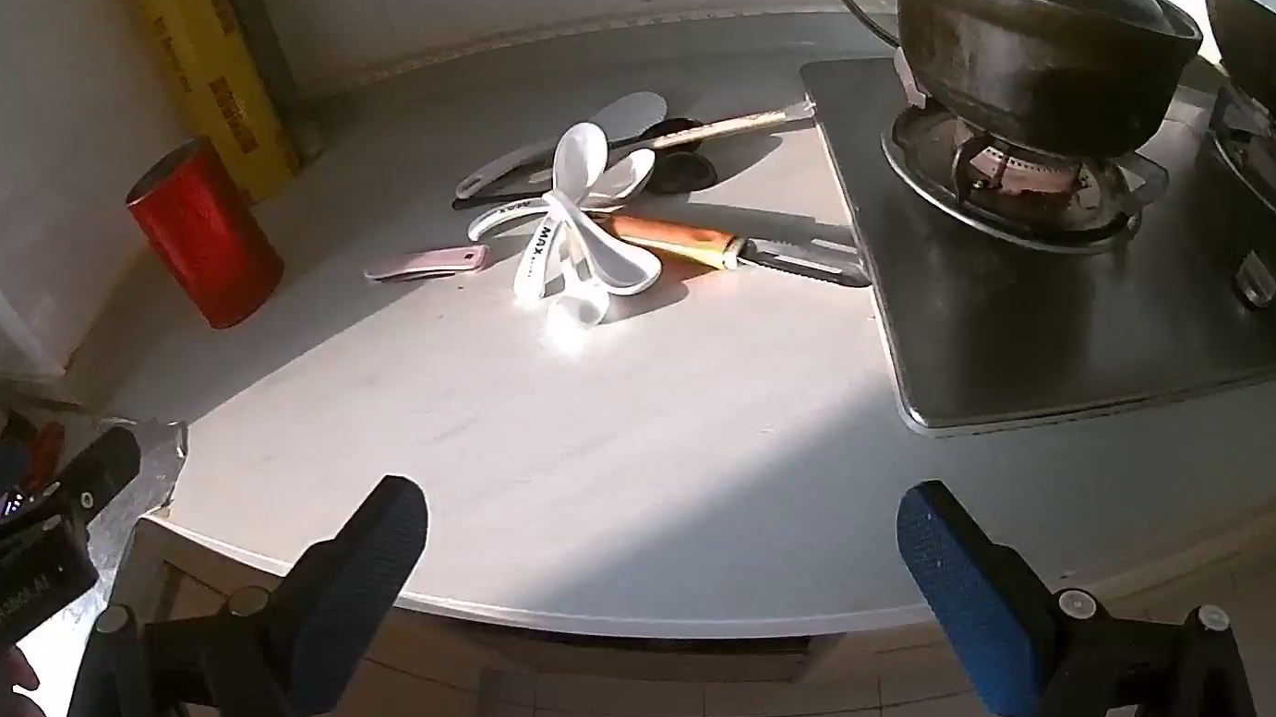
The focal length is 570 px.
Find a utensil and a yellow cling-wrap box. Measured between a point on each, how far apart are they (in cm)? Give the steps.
Utensil: at (701, 244), depth ~ 33.1 cm
Yellow cling-wrap box: at (203, 57), depth ~ 37.9 cm
Difference in the image plane ~ 50.7 cm
Depth difference = 37.9 - 33.1 = 4.8 cm
Total distance = sqrt(difference in the image plane**2 + depth difference**2) = sqrt(50.7**2 + 4.8**2) = 50.9 cm
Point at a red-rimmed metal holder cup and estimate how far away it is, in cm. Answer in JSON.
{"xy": [187, 208], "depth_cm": 30.8}
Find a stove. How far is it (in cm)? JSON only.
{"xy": [1034, 286], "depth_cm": 27.7}
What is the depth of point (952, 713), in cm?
68.7
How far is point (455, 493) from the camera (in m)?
0.255
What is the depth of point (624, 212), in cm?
39.2
